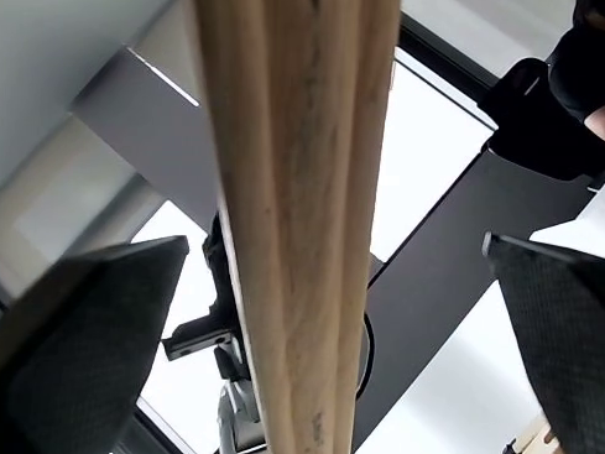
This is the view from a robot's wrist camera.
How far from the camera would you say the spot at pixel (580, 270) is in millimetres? The camera sees the spot at pixel (580, 270) at a depth of 62 millimeters.
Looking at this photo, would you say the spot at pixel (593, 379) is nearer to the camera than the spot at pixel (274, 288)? Yes
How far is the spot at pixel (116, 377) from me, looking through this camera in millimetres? The spot at pixel (116, 377) lies at roughly 70 millimeters from the camera.
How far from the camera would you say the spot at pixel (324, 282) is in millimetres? The spot at pixel (324, 282) is at a depth of 92 millimeters.
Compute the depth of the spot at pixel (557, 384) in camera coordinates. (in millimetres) From the look of it, the spot at pixel (557, 384) is 68 millimeters from the camera.
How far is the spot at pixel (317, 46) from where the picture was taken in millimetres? The spot at pixel (317, 46) lies at roughly 57 millimeters from the camera.
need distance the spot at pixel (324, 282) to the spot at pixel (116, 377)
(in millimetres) The spot at pixel (324, 282) and the spot at pixel (116, 377) are 47 millimeters apart.
